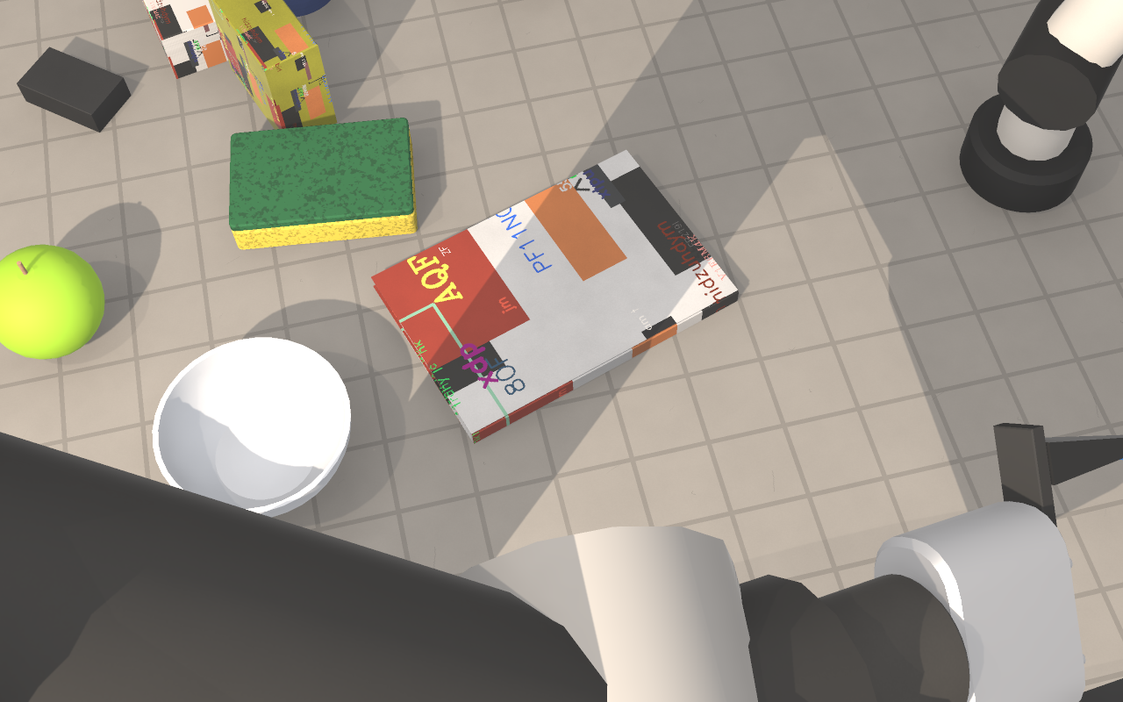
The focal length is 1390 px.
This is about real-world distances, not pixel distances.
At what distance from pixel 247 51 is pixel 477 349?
22.8 centimetres

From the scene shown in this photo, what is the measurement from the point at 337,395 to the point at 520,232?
154 mm

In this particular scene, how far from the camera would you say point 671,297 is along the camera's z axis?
804mm

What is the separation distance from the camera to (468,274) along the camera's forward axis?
815 mm

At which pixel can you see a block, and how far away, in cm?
(74,89), 88.0 cm

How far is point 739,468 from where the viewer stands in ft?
2.497

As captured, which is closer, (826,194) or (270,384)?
(270,384)

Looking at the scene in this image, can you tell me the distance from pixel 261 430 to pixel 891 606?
0.430 metres

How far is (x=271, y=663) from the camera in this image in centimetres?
32.1

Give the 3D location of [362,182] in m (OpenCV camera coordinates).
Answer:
(-0.118, -0.100, 0.830)

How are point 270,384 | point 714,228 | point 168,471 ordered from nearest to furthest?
1. point 168,471
2. point 270,384
3. point 714,228

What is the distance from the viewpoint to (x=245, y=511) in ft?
1.161

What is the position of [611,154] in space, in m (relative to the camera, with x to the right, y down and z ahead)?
(0.031, -0.123, 0.870)

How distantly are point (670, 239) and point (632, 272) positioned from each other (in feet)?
0.107

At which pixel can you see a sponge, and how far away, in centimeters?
[322, 183], 83.0 centimeters

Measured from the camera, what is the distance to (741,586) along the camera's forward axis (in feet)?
1.443

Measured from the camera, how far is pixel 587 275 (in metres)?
0.812

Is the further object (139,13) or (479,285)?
(139,13)

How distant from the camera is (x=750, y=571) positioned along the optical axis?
0.731 metres
